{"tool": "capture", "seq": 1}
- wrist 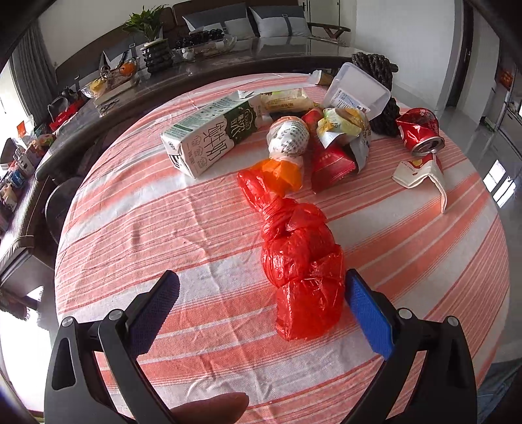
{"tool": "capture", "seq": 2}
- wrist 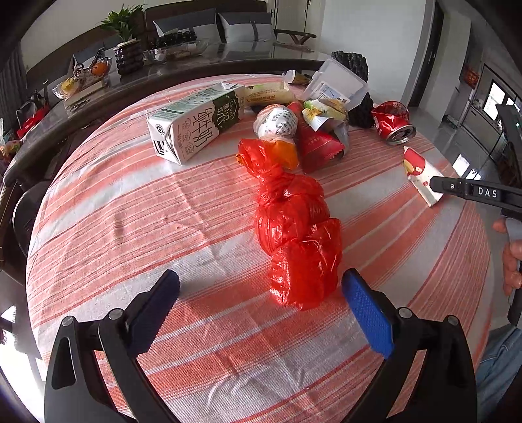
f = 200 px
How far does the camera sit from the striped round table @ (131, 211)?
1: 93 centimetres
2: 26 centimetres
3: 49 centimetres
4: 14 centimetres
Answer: 4: 14 centimetres
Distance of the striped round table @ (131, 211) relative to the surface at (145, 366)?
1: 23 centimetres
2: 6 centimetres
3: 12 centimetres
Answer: 3: 12 centimetres
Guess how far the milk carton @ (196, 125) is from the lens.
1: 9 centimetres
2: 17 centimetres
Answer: 2: 17 centimetres
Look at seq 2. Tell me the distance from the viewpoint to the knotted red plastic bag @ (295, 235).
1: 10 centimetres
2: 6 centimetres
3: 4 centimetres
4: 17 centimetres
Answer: 1: 10 centimetres
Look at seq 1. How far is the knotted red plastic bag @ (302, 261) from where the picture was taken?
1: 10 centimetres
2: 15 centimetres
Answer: 1: 10 centimetres
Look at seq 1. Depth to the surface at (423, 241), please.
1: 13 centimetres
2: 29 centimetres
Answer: 1: 13 centimetres
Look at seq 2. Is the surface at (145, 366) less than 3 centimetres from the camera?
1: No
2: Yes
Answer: 1: No
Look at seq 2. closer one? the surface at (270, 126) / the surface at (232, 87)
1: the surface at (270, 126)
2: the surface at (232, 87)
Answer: 1: the surface at (270, 126)
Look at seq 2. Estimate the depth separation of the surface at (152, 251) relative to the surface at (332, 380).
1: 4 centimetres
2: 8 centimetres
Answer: 1: 4 centimetres
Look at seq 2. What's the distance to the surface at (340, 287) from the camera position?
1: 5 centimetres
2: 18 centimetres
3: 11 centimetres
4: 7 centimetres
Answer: 3: 11 centimetres
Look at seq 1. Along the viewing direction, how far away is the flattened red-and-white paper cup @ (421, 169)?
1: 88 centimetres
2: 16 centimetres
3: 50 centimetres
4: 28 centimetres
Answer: 2: 16 centimetres
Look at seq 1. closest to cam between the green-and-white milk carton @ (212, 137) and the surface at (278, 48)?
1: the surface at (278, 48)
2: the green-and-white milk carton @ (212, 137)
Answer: 2: the green-and-white milk carton @ (212, 137)
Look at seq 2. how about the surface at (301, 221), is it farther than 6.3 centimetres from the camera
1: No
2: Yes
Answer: 2: Yes
